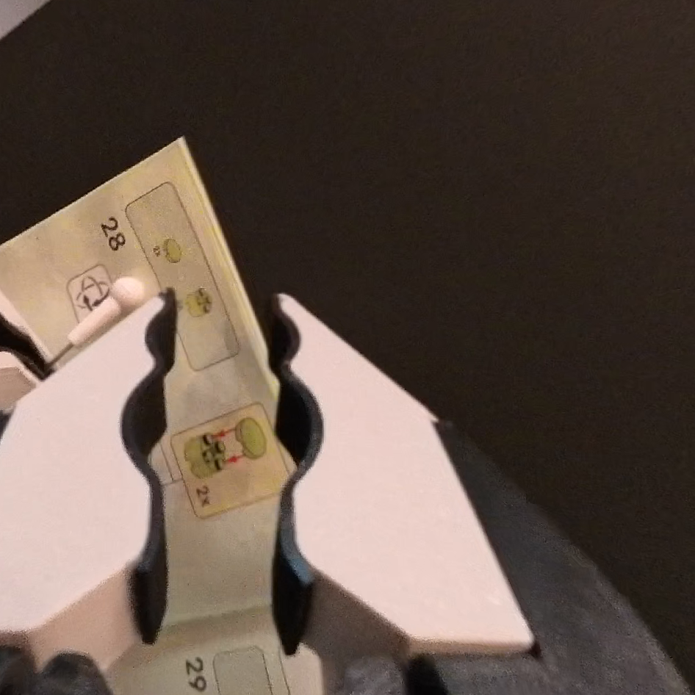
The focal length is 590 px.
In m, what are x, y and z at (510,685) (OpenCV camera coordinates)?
(0.015, 0.034, 0.064)

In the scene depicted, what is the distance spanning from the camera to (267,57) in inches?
6.14

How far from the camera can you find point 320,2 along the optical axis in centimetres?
15.1

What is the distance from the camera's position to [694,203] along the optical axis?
0.140m

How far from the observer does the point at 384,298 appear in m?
0.155

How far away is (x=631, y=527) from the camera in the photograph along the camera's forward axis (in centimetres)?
14.9

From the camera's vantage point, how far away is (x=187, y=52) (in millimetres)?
160

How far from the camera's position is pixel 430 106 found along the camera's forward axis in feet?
0.488

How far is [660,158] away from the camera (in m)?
0.140

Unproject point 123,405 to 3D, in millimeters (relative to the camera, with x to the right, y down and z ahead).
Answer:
(-37, 9, 89)

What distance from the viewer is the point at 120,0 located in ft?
0.531
